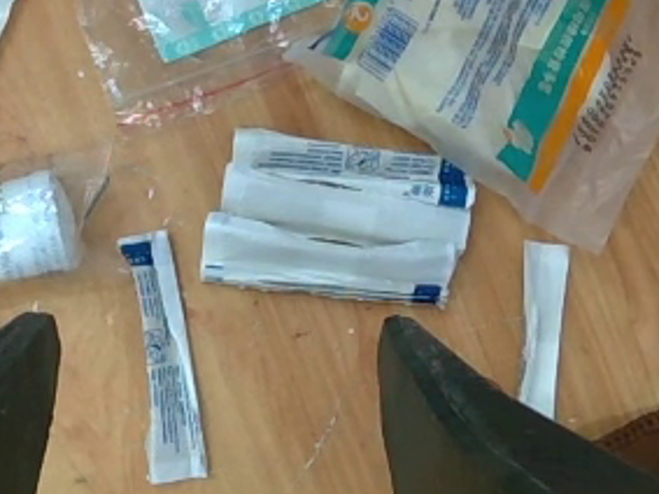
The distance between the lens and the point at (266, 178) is 11.9 in.
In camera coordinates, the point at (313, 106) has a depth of 12.5 in.
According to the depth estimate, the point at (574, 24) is 12.4 in from the camera.
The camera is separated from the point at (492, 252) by 12.6 in.
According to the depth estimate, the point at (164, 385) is 11.7 in from the camera.
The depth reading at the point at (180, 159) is 12.2 in.
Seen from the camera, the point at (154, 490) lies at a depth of 11.7 in.
